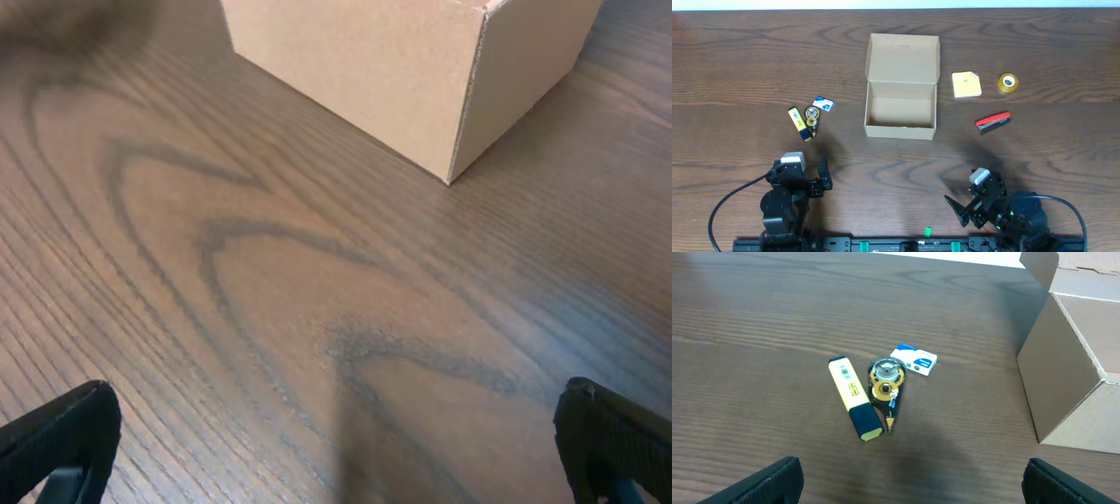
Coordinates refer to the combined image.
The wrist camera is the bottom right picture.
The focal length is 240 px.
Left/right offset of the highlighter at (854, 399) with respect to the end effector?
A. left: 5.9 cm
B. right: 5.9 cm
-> A.
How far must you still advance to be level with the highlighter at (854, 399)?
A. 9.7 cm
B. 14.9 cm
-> B.
